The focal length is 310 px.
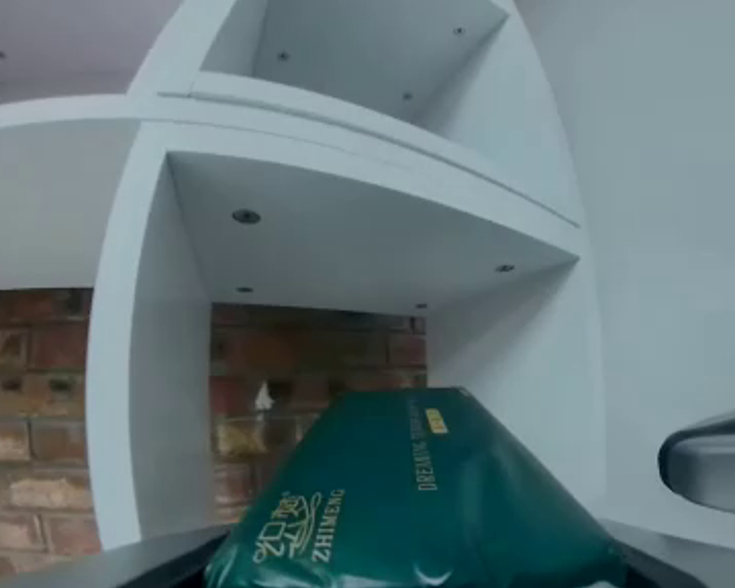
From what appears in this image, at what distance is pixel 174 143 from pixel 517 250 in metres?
0.202

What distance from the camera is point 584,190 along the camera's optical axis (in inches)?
9.21

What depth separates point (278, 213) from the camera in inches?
6.59

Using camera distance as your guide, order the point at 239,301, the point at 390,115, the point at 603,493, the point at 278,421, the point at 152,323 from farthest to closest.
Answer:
the point at 390,115 > the point at 278,421 > the point at 239,301 > the point at 603,493 > the point at 152,323

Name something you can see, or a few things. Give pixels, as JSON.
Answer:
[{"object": "pack", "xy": [407, 556]}]

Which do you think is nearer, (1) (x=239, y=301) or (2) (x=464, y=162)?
(2) (x=464, y=162)

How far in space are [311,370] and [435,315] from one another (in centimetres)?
18.4

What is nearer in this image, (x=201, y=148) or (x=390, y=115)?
(x=201, y=148)

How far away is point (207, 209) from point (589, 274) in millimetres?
255

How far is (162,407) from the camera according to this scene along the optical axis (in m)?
0.124

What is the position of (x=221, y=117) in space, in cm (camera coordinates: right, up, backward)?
(-6.3, 7.8, -12.8)

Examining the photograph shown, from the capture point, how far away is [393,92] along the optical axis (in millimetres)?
454

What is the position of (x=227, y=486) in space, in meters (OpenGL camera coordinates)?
(-0.187, -0.232, -0.328)

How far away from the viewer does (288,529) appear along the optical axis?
57 mm

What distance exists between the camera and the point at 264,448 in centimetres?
36.0

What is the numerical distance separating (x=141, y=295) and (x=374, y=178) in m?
0.108

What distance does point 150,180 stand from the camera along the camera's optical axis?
0.109m

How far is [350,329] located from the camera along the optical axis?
1.479 ft
